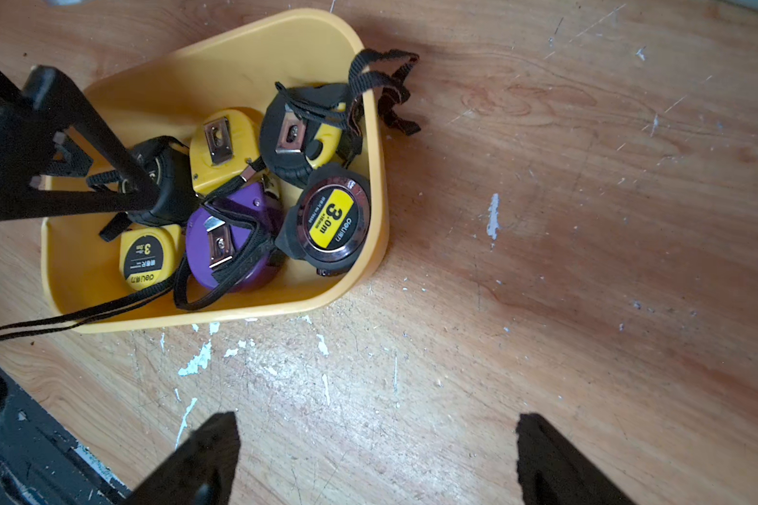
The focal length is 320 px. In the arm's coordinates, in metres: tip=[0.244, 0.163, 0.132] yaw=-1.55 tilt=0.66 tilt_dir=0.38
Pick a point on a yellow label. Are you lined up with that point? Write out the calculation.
Yellow label: at (332, 217)
Spot straight below the gripper: (432, 362)
Gap right in the picture ≈ -0.051 m
Gap up in the picture ≈ 0.081 m
Picture right, in the arm's axes = (cos(yaw), sin(yaw)) = (cos(-1.55), sin(-1.55)) = (0.021, -1.000)
Picture up, in the arm's axes = (-sin(yaw), cos(yaw)) = (1.000, 0.021)
Move = gap right × picture right + gap up × picture up = -0.051 × (0.021, -1.000) + 0.081 × (1.000, 0.021) = (0.080, 0.053) m
Goal = tip + move = (0.244, 0.163) + (0.080, 0.053) = (0.324, 0.216) m
Length of the move = √(0.080² + 0.053²) = 0.096 m
Lined up (within 0.02 m)? 0.096 ≥ 0.02, so no
